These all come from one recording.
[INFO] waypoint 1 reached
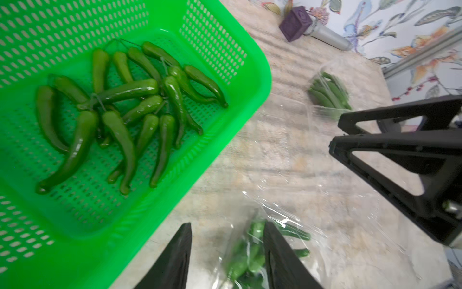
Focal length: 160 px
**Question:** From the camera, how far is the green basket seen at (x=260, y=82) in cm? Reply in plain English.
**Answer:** The depth is 25.6 centimeters.

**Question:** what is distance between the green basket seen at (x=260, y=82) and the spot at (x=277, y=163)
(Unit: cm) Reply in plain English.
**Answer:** That's roughly 16.2 centimeters.

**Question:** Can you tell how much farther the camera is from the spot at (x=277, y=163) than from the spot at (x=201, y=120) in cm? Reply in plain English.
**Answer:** That's about 4.4 centimeters.

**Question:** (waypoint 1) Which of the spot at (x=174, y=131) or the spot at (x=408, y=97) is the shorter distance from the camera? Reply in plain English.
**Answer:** Should be the spot at (x=174, y=131).

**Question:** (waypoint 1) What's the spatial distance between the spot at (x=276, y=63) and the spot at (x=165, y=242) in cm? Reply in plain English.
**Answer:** roughly 43.5 centimeters

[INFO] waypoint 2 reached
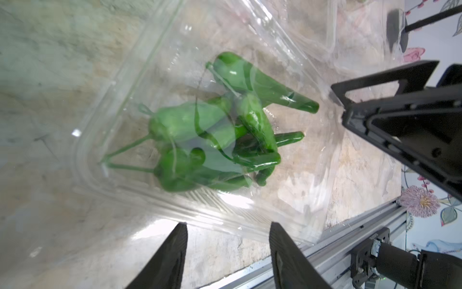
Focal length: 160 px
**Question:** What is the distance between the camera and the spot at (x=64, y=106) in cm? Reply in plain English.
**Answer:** 10.3 centimeters.

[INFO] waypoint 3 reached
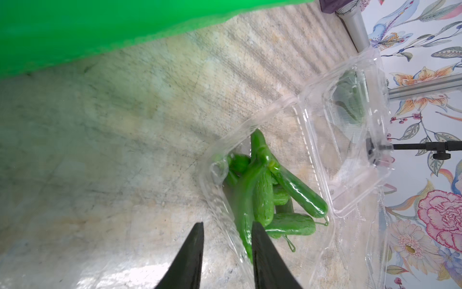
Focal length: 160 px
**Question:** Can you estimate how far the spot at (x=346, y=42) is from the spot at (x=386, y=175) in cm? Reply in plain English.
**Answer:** Close to 49.1 centimeters.

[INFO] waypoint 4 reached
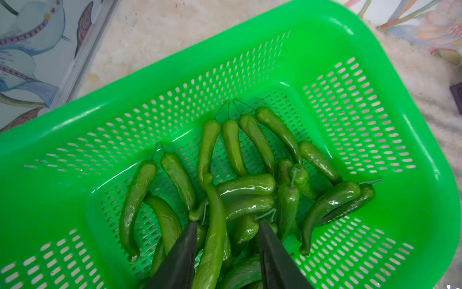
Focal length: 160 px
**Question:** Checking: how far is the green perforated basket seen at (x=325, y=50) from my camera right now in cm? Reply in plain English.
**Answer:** It's roughly 17.9 centimeters from the lens.

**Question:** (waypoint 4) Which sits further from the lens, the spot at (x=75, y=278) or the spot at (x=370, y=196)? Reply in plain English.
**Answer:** I think the spot at (x=370, y=196).

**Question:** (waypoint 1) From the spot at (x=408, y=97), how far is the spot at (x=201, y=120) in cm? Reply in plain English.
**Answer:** The distance is about 85.9 centimeters.

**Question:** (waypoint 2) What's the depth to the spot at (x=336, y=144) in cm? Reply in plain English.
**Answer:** Approximately 28.6 centimeters.

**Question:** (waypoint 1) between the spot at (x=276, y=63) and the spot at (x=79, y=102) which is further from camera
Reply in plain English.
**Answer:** The spot at (x=276, y=63) is the more distant one.

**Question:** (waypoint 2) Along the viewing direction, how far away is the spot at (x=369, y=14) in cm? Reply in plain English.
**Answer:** Roughly 35.5 centimeters.

